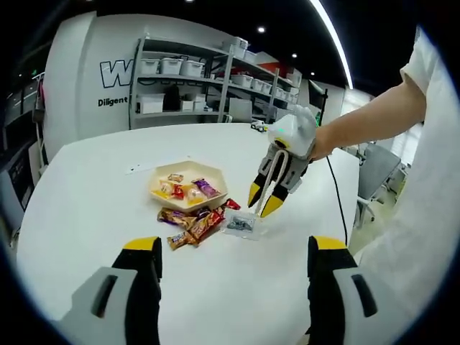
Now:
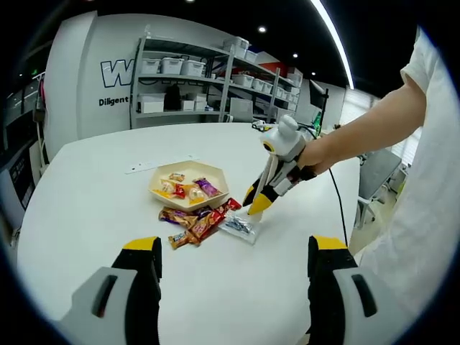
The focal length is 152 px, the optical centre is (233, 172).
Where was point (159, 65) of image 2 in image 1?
[159, 66]
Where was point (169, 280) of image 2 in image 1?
[169, 281]
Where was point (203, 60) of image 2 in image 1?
[202, 60]
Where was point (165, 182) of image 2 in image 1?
[164, 183]
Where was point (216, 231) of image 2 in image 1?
[215, 231]
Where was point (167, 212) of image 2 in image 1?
[166, 213]
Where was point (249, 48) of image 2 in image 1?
[248, 48]
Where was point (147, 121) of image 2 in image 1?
[146, 121]
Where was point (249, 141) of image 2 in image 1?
[247, 142]
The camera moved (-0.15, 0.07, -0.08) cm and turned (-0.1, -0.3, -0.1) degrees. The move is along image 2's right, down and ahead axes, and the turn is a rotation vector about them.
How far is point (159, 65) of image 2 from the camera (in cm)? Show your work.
In image 1: (159, 66)
Lens distortion: too large to triangulate
Estimated depth ~ 160.9 cm
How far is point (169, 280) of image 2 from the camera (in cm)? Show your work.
In image 1: (169, 281)
Lens distortion: too large to triangulate
Estimated depth ~ 17.5 cm
